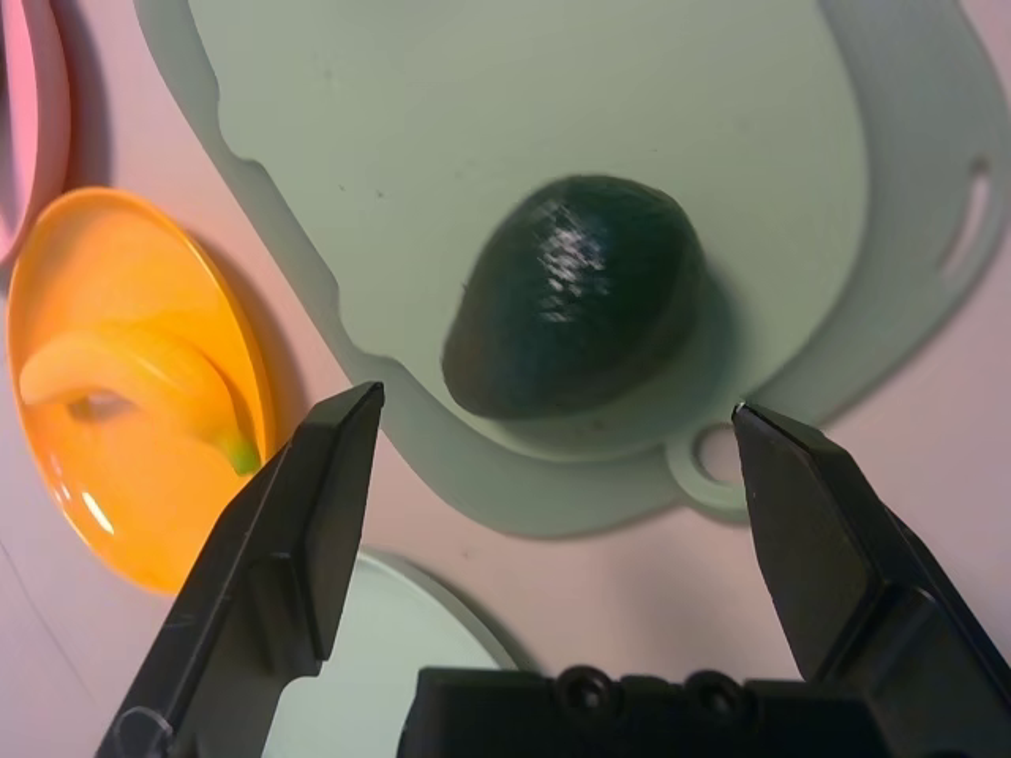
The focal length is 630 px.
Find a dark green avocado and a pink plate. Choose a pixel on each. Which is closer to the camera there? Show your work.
Dark green avocado: at (580, 292), depth ≈ 14.0 cm
Pink plate: at (37, 90), depth ≈ 29.1 cm
Compare the depths: 14.0 < 29.1
Closer to the camera: dark green avocado
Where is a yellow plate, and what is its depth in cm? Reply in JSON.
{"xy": [142, 490], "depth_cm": 33.1}
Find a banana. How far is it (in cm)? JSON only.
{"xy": [142, 363], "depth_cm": 27.9}
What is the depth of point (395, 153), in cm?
22.9
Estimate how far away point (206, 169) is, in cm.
27.7
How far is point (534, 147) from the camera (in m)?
0.202
